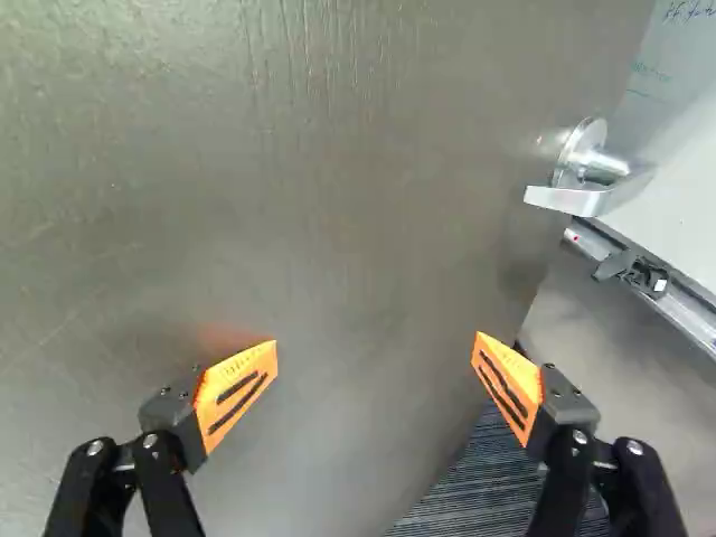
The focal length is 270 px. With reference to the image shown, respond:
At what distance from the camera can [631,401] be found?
79.7 cm

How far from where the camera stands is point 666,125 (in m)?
0.564

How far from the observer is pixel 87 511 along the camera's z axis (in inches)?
2.97

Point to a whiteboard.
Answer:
(682, 190)

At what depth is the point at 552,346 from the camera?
1119mm

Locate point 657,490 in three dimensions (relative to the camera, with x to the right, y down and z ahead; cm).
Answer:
(9.5, 7.0, 8.2)

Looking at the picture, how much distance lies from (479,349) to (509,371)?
0.039 metres

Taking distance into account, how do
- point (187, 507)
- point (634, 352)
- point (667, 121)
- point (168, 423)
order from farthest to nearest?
point (634, 352), point (667, 121), point (168, 423), point (187, 507)

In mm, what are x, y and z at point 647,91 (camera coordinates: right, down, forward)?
(647, -436, 588)

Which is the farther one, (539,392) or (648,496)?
(539,392)

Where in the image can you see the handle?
(582, 192)

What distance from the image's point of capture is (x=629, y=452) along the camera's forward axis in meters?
0.096

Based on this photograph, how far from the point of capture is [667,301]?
0.587 m

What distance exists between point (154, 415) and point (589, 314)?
4.031 feet

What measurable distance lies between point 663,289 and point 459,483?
805 mm

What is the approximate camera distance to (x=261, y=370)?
166mm

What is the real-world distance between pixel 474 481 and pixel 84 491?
43.10 inches

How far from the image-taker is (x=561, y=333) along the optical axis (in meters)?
1.078

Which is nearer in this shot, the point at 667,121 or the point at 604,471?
the point at 604,471
